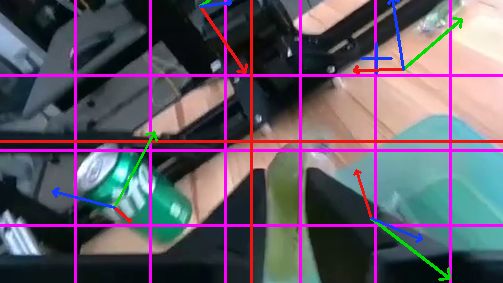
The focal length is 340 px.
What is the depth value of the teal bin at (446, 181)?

Approximately 28.1 centimetres.

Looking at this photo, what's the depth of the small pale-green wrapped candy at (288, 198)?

The small pale-green wrapped candy at (288, 198) sits about 11.7 centimetres away.

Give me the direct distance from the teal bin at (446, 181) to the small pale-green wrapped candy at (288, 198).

Straight line: 22.2 centimetres.

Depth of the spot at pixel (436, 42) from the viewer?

Maybe 38.2 centimetres.

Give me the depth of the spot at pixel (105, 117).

The spot at pixel (105, 117) sits about 294.7 centimetres away.

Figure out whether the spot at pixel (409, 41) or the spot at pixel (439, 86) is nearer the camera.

The spot at pixel (439, 86).

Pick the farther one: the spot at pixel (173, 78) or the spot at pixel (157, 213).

That would be the spot at pixel (173, 78).

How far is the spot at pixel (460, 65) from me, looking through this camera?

It's roughly 34.5 centimetres from the lens.

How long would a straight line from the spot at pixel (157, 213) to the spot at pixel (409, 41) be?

Just about 35.0 centimetres.

